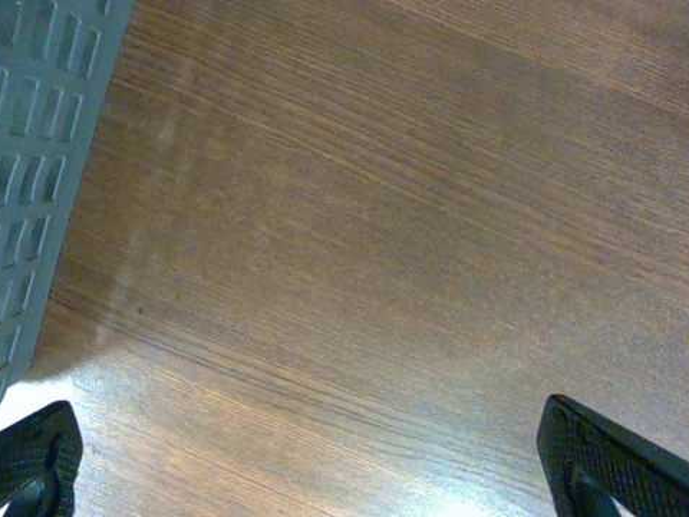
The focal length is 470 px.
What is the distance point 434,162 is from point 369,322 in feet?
0.37

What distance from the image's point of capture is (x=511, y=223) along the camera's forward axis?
31.1 centimetres

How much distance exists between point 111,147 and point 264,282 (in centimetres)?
14.0

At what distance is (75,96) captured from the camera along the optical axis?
0.27 metres

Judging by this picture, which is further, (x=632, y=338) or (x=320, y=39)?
(x=632, y=338)

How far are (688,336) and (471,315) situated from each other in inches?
5.53

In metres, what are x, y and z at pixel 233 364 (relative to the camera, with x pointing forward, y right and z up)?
(0.327, -0.080, -0.075)

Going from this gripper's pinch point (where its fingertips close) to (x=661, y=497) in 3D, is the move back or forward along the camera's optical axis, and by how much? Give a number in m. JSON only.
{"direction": "back", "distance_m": 0.027}

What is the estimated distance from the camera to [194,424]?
0.33 metres

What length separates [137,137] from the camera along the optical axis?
12.12 inches

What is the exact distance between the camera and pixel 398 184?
309 millimetres

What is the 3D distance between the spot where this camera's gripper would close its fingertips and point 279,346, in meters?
0.23

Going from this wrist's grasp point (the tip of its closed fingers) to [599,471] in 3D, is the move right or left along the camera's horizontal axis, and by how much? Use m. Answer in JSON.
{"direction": "right", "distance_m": 0.049}

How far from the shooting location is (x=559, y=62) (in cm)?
29.8

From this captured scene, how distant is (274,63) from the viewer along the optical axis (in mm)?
301

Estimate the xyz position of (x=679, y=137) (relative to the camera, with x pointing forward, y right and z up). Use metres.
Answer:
(0.302, 0.208, 0.075)

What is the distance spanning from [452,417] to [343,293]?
0.12 m

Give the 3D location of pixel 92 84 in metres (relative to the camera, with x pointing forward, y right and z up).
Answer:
(0.283, -0.159, 0.110)

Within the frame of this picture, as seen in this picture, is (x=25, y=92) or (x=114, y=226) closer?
(x=25, y=92)

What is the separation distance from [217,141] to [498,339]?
231 millimetres

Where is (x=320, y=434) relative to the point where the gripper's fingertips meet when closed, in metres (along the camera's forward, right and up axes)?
(0.237, -0.010, -0.092)

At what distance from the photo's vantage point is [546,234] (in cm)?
31.1

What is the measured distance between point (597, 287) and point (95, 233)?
343mm

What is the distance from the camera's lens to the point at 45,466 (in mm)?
80
